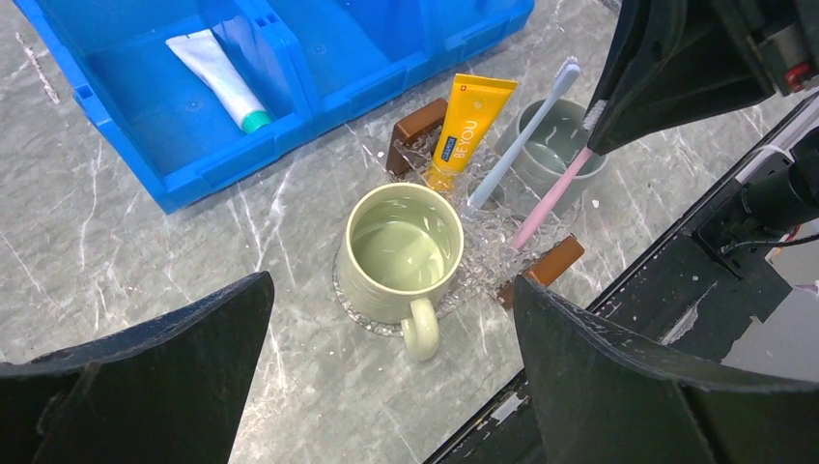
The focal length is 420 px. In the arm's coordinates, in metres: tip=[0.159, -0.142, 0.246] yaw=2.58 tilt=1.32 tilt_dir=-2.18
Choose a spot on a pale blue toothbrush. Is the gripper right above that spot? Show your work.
Pale blue toothbrush: at (567, 74)
Spot straight below the gripper: (357, 366)
Error right in the picture ≈ 0.118 m
Error up in the picture ≈ 0.163 m
Picture right, in the arm's axes = (cos(yaw), sin(yaw)) = (cos(2.58), sin(2.58)) = (-0.846, 0.533)
Picture up, in the arm's axes = (-sin(yaw), cos(yaw)) = (-0.533, -0.846)
Move = error right × picture right + error up × picture up = 0.118 × (-0.846, 0.533) + 0.163 × (-0.533, -0.846) = (-0.187, -0.075) m
Target = tip + move = (0.159, -0.142) + (-0.187, -0.075) = (-0.028, -0.217) m
Length of the move = √((-0.187)² + (-0.075)²) = 0.201 m
Lined up (within 0.02 m)? 0.201 ≥ 0.02, so no
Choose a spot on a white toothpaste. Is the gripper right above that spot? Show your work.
White toothpaste: at (194, 47)
Spot straight below the gripper: (357, 366)
Error right in the picture ≈ -0.192 m
Error up in the picture ≈ 0.314 m
Picture right, in the arm's axes = (cos(yaw), sin(yaw)) = (cos(2.58), sin(2.58)) = (-0.846, 0.533)
Picture up, in the arm's axes = (-sin(yaw), cos(yaw)) = (-0.533, -0.846)
Move = error right × picture right + error up × picture up = -0.192 × (-0.846, 0.533) + 0.314 × (-0.533, -0.846) = (-0.005, -0.368) m
Target = tip + move = (0.159, -0.142) + (-0.005, -0.368) = (0.154, -0.510) m
Length of the move = √((-0.005)² + (-0.368)²) = 0.368 m
Lined up (within 0.02 m)? 0.368 ≥ 0.02, so no
